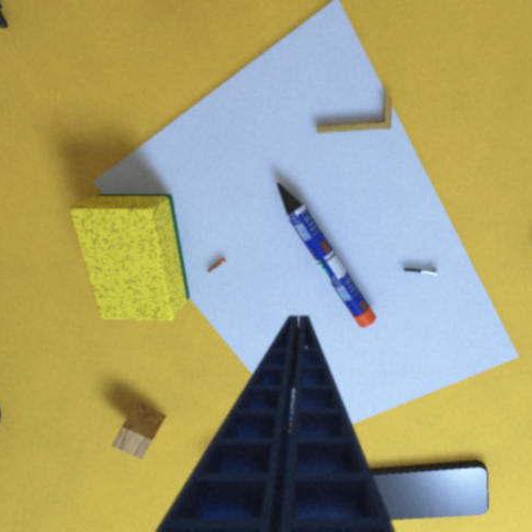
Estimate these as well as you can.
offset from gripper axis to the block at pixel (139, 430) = left 16 centimeters, down 18 centimeters
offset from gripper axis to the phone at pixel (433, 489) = right 13 centimeters, down 26 centimeters
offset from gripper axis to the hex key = right 4 centimeters, up 8 centimeters
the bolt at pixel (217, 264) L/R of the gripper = left
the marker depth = 28 centimeters
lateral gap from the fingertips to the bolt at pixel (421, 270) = right 9 centimeters
